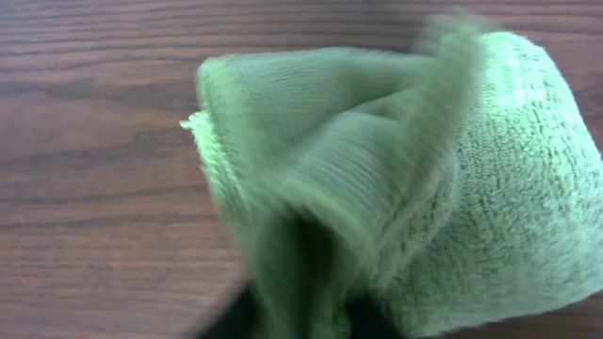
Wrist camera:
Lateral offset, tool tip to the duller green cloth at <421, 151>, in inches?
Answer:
1.9 in to the right
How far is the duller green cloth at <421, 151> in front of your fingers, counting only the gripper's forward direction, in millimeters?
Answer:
43 mm
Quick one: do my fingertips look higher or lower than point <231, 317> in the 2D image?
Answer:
higher
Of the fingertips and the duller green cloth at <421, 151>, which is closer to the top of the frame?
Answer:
the duller green cloth at <421, 151>
